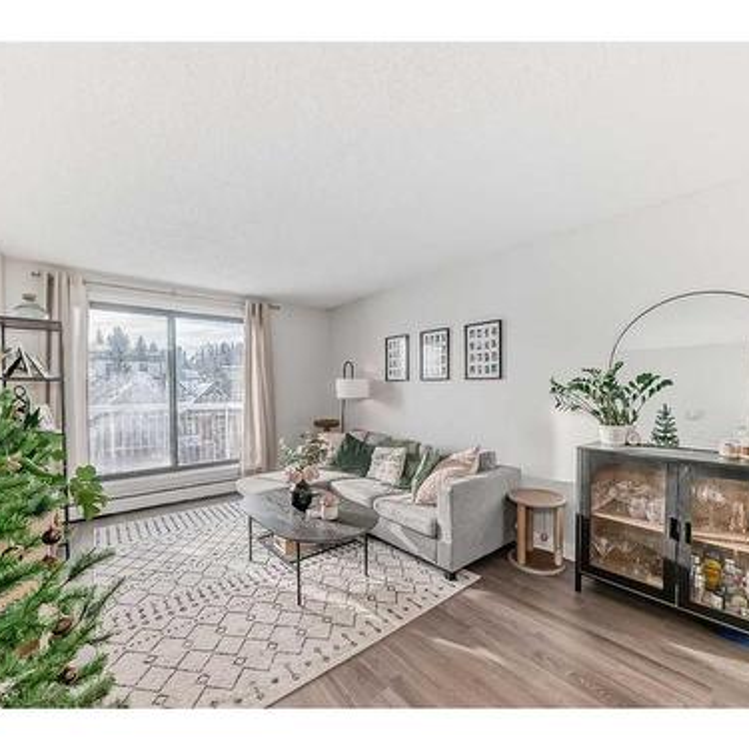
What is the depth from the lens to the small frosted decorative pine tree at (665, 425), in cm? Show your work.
Opposite edges: (665, 403), (665, 447)
Actual span parallel to the image plane ≈ 27.1 cm
Span in pixels = 447 - 403 = 44 px
Focal length ≈ 380 px
Depth = focal length * actual span / span in pixels = 380 * 27.1 / 44 = 234.0 cm
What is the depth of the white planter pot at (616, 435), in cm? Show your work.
Opposite edges: (599, 435), (630, 435)
Actual span parallel to the image plane ≈ 19.3 cm
Span in pixels = 630 - 599 = 31 px
Depth = focal length * actual span / span in pixels = 380 * 19.3 / 31 = 236.6 cm
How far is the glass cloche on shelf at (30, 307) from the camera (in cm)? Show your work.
Opposite edges: (12, 312), (48, 313)
Actual span parallel to the image plane ≈ 27.8 cm
Span in pixels = sqrt((48 - 12)^2 + (313 - 312)^2) = 36 px
Depth = focal length * actual span / span in pixels = 380 * 27.8 / 36 = 293.4 cm
